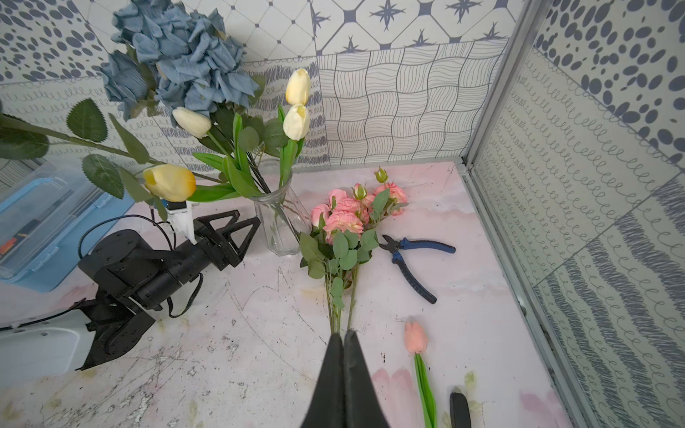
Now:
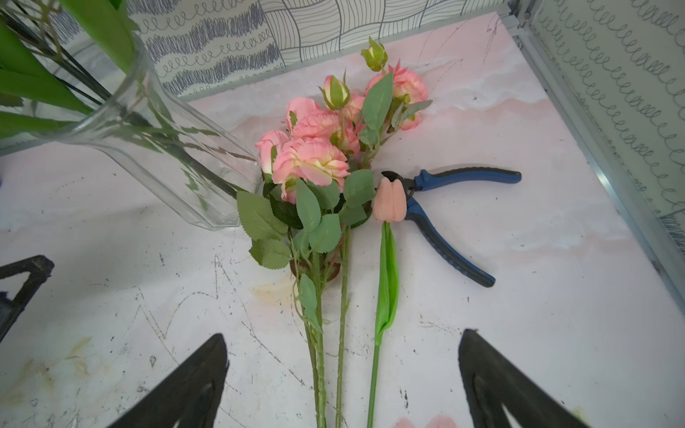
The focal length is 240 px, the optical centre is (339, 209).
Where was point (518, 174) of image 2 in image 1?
[454, 248]
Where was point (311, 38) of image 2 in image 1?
[349, 155]
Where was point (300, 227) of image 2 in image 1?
[332, 258]
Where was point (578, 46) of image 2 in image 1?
[495, 188]
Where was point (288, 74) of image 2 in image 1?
[332, 171]
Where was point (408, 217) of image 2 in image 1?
[394, 262]
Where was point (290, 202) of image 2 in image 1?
[328, 243]
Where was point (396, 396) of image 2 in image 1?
[378, 356]
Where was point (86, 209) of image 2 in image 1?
hidden
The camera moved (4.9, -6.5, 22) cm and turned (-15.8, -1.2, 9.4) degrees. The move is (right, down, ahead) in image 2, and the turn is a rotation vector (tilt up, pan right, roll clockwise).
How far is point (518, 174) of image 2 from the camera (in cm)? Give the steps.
In image 1: (454, 248)
Lens distortion: small
Corrected for the turn = (454, 248) rotated by (15.8, 1.2, -9.4) degrees = (460, 162)
Disparity in x = 460 − 518 = -58 px
Pixels from centre = 460 − 339 = 121 px
Depth = (focal length × move right − pixels from centre × move ahead) ÷ disparity = (240 × 4.9 − 121 × 22) ÷ (-58) = (1176 − 2662) ÷ (-58) = -1486 ÷ (-58) = 25.6 cm
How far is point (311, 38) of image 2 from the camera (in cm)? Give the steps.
In image 1: (349, 155)
Lens distortion: small, but non-square pixels can throw off triangulation
Depth ≈ 38.9 cm
